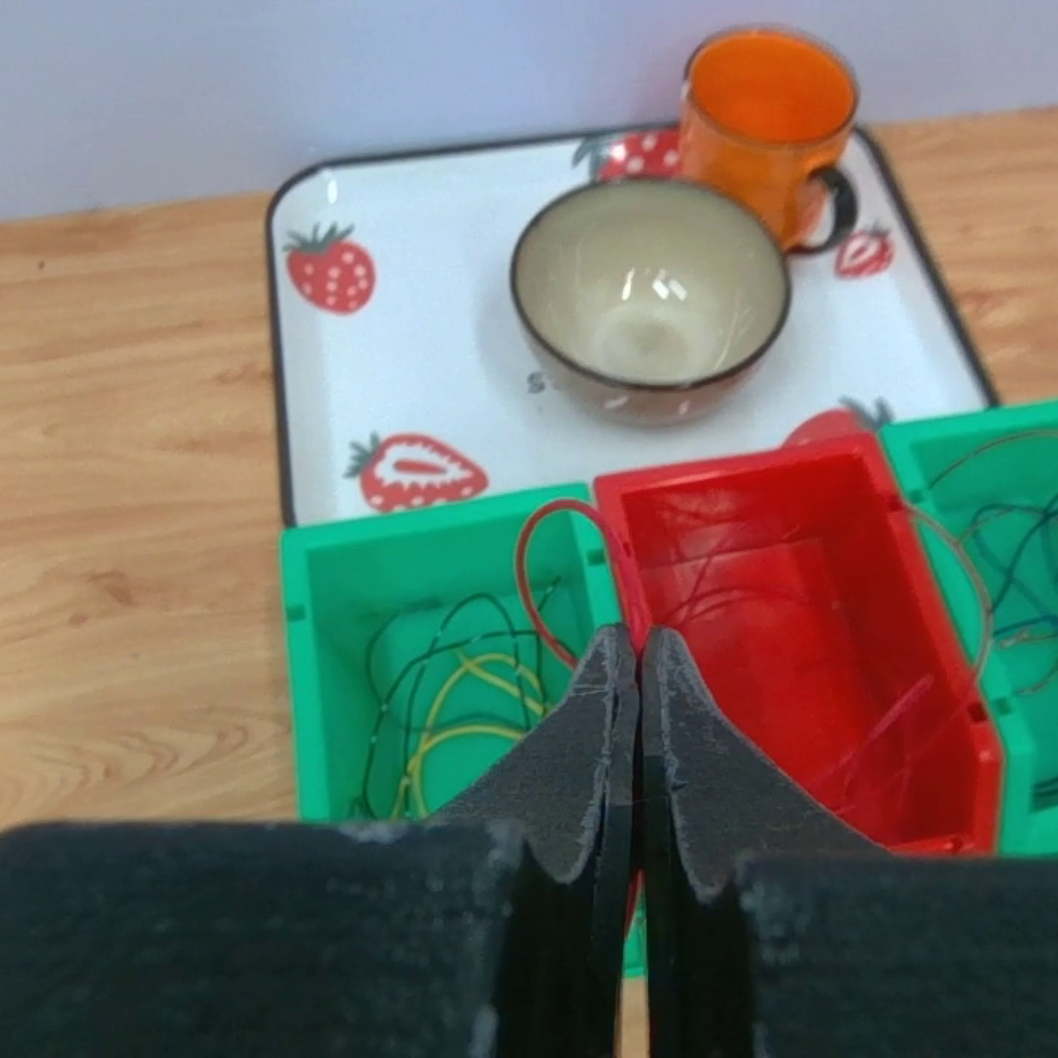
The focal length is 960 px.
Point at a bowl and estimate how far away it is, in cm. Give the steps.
Position in the image: (653, 297)
Endpoints: (513, 301), (789, 301)
Span in the image = 789 - 513 = 276 px
True span: about 12.8 cm
Depth = focal length * true span / span in the image = 960 * 12.8 / 276 = 44.5 cm
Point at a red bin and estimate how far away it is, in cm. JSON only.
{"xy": [751, 476], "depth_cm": 38.9}
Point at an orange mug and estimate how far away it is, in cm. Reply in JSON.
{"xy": [767, 110], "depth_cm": 50.5}
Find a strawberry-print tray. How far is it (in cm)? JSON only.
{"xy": [310, 332], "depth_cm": 49.2}
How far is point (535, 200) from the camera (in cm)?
54.4
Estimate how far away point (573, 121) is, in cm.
55.2
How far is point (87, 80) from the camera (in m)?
0.467
